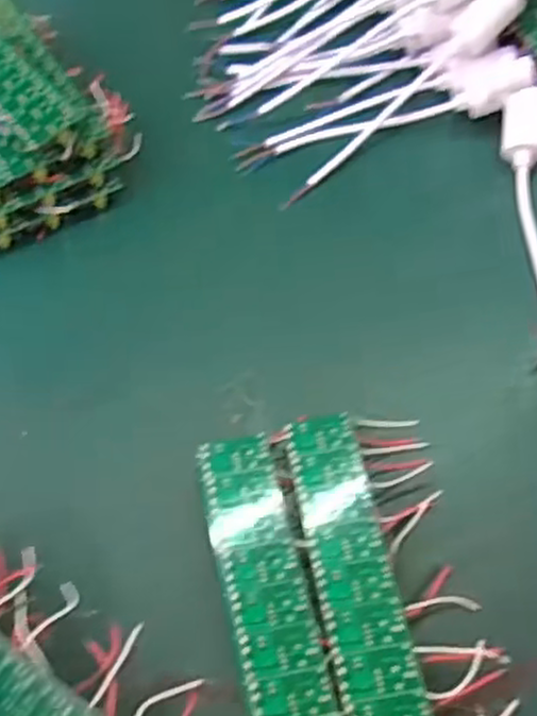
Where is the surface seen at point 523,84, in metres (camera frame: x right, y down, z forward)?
(0.176, -0.190, 0.543)

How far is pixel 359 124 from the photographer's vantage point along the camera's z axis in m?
0.55

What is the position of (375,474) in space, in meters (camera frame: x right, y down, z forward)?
(0.058, 0.064, 0.418)

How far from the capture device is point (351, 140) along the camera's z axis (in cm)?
55.0

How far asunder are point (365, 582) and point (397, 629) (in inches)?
1.00

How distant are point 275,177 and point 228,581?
0.963 feet

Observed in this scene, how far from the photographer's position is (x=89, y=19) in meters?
0.86

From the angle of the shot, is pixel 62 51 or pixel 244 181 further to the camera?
pixel 62 51

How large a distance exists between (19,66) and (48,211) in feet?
0.34

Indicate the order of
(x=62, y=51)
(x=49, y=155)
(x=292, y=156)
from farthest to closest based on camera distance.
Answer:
(x=62, y=51) → (x=292, y=156) → (x=49, y=155)

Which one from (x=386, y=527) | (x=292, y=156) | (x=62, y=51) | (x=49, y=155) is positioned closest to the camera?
(x=386, y=527)

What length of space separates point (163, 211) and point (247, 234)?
0.06 meters

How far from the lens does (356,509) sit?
0.38 metres

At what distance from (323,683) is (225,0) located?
0.57 m

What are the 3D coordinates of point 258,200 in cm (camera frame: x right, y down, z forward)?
(-0.7, -10.8, 52.7)

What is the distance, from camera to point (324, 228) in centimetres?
51.9

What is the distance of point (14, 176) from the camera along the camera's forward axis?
1.609 feet

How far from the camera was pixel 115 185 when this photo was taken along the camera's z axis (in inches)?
20.88

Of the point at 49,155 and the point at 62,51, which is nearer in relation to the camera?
the point at 49,155

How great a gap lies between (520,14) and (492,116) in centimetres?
7.6

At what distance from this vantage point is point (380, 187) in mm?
531

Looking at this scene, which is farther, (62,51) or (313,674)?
(62,51)

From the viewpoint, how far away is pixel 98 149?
517mm
